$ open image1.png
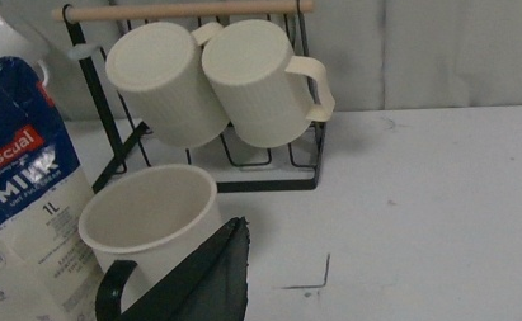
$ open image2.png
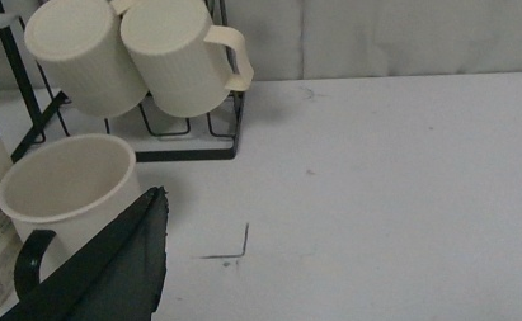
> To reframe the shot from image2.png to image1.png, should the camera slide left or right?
left
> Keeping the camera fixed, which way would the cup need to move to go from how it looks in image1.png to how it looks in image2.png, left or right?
left
